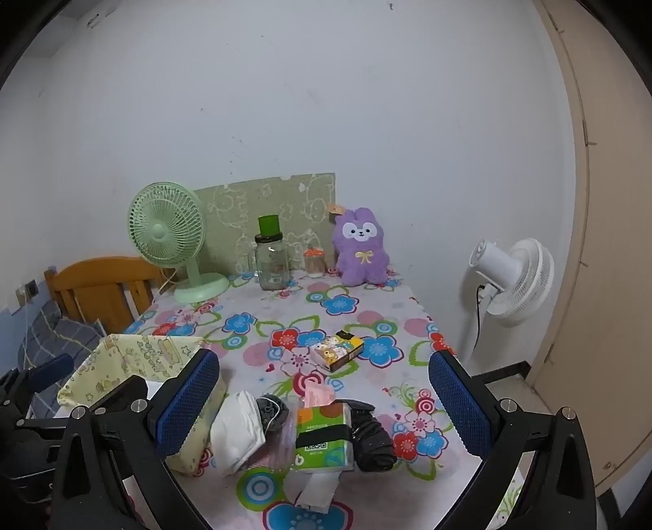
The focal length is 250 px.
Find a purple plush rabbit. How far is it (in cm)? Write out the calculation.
Location: (363, 260)
Endpoints: (337, 251), (383, 244)
Size in the image = √((383 - 337)² + (251 - 244)²) = 47 px
True size ≈ 12.1 cm
Depth = focal length · true size / size in the image = 250 · 12.1 / 47 = 64.4 cm
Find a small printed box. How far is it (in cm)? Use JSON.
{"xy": [336, 350], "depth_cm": 37.4}
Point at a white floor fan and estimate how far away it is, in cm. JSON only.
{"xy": [519, 274], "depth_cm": 57.0}
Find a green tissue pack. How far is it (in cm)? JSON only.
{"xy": [324, 448], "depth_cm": 19.9}
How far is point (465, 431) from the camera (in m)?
0.07
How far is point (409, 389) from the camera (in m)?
0.31
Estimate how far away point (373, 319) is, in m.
0.48
